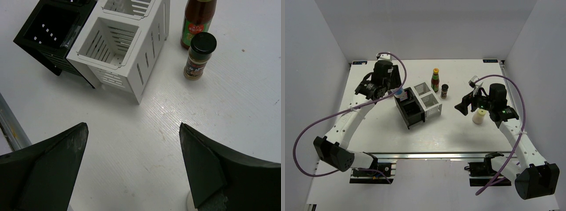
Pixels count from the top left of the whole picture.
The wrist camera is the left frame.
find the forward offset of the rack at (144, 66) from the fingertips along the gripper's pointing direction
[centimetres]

17.2 centimetres

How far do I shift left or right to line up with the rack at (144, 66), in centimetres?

1.3 centimetres to the right

